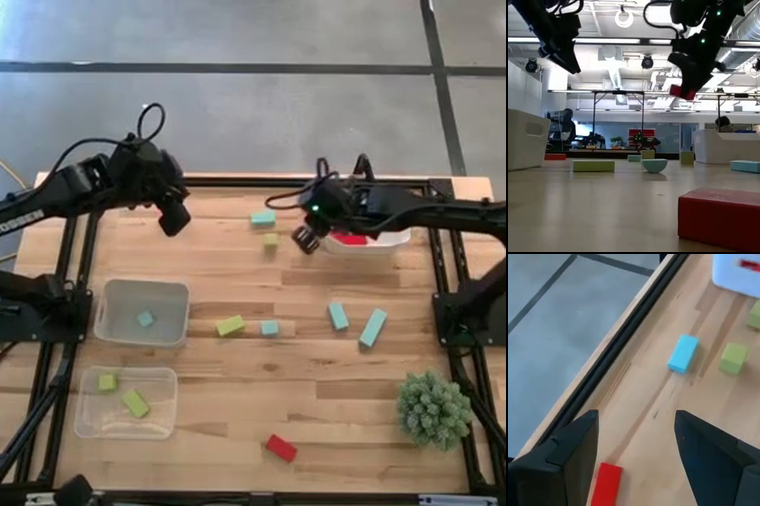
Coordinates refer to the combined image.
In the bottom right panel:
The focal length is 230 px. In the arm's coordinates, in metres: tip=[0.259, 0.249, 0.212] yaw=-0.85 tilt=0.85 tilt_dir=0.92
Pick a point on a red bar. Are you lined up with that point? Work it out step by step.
Red bar: at (606, 483)
Going straight down, the gripper lands at: (664, 469)
Error right in the picture ≈ -0.073 m
Error up in the picture ≈ -0.015 m
Picture right, in the arm's axes = (cos(yaw), sin(yaw)) = (cos(-0.85), sin(-0.85)) = (0.660, -0.751)
Picture up, in the arm's axes = (-sin(yaw), cos(yaw)) = (0.751, 0.660)
Move = error right * picture right + error up * picture up = -0.073 * (0.660, -0.751) + (-0.015) * (0.751, 0.660) = (-0.059, 0.045) m
New position = tip + move = (0.259, 0.249) + (-0.059, 0.045) = (0.200, 0.294) m
Length of the move = sqrt((-0.059)^2 + 0.045^2) = 0.074 m
Lined up (within 0.02 m)? 0.074 >= 0.02, so no
